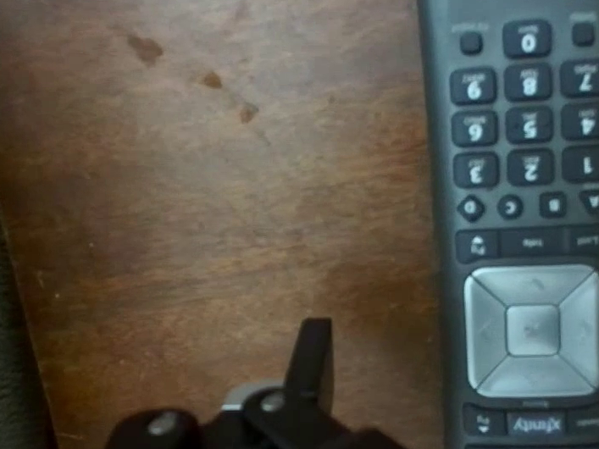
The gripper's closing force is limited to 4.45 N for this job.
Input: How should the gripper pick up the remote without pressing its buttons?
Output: Grip it by its long side edges.
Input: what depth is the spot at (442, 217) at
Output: 156 mm.
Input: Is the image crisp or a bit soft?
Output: The image is a bit soft, with slightly blurry detail.
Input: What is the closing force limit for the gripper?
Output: The closing force limit is 4.45 N.
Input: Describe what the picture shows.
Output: A dark remote with a silver pad of buttons lies upside down to the camera on a worn brown wooden surface, with part of a black gripper at the bottom edge.
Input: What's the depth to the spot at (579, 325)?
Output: 147 mm.
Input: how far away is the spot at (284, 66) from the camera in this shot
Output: 184 mm.
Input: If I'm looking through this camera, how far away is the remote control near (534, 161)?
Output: 144 mm.
